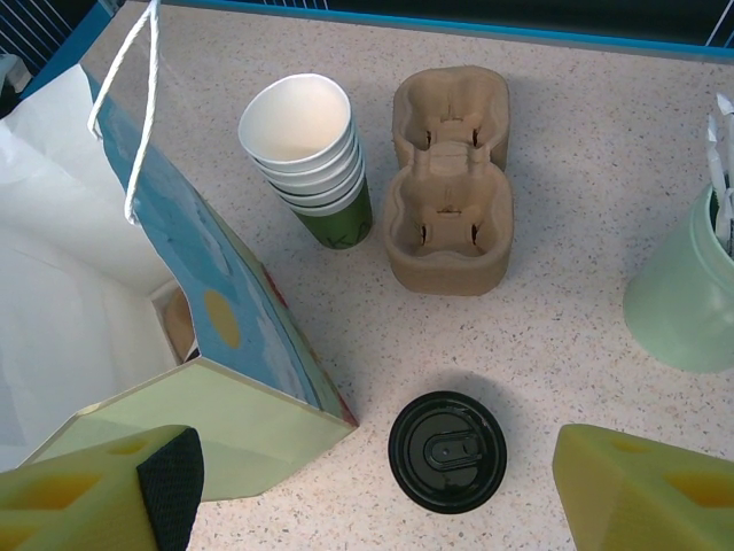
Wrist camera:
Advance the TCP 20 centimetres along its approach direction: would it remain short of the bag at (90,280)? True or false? True.
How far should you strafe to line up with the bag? 22.8 centimetres to the left.
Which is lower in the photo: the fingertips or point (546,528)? Point (546,528).
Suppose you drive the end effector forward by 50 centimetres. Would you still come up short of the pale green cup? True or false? False.
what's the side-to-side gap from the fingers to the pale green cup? 21.6 centimetres to the right.
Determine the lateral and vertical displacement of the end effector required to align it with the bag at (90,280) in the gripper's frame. 22.8 centimetres to the left; 8.8 centimetres down.
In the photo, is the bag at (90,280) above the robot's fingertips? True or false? True.
